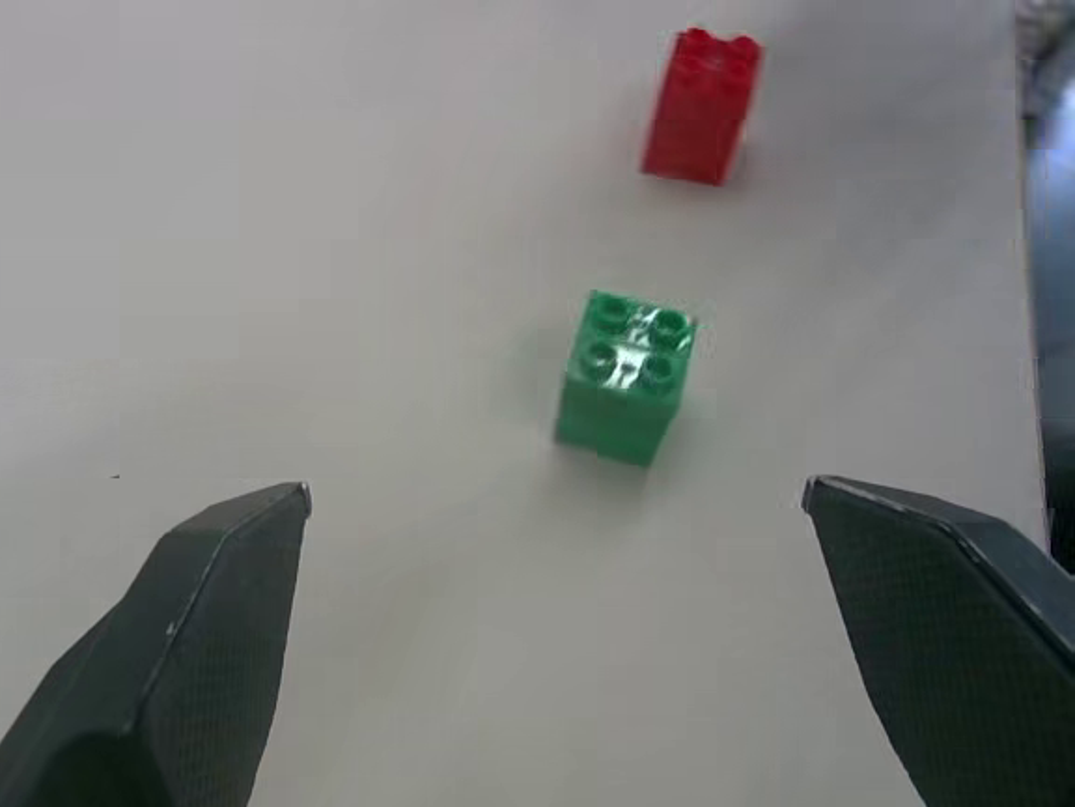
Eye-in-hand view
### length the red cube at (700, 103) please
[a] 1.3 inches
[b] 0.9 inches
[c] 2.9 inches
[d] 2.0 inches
d

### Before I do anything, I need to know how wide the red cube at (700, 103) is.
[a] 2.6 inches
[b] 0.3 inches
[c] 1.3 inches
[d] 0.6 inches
c

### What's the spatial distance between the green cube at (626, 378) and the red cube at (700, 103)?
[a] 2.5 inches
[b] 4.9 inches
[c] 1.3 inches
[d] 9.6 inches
b

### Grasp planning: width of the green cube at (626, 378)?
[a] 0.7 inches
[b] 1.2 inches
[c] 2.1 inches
b

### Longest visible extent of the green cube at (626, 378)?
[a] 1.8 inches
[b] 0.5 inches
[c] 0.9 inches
a

